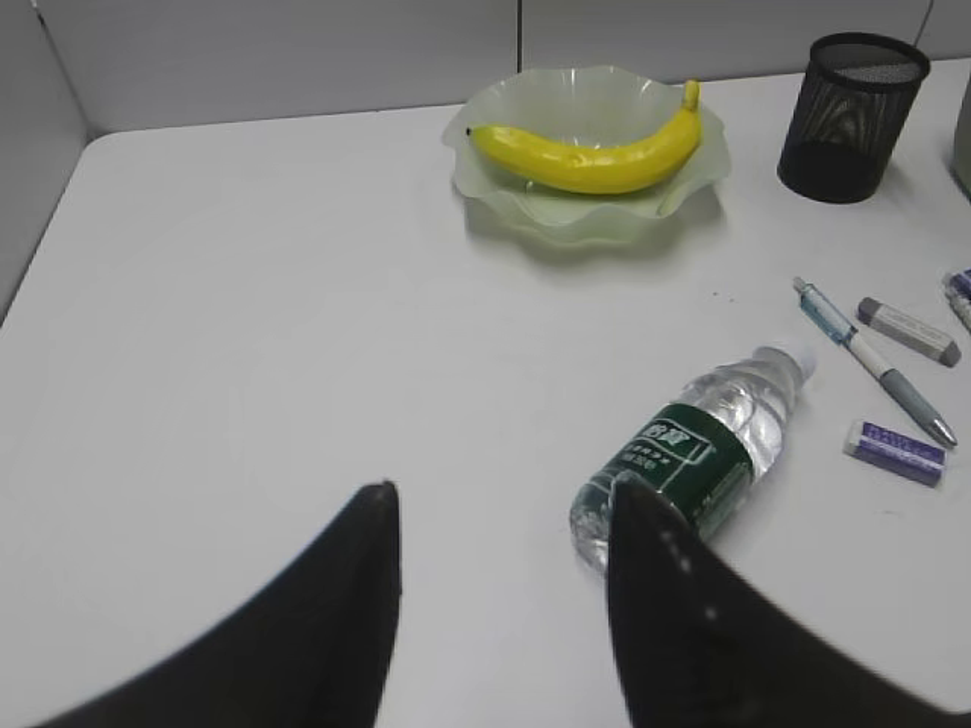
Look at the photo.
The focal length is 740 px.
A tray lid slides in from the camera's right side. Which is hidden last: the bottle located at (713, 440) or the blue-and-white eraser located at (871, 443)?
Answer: The bottle
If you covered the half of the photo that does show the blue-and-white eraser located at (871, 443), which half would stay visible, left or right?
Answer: Left
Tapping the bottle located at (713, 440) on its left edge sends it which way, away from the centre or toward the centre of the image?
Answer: Away from the centre
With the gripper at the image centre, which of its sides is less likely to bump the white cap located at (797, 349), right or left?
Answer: Left
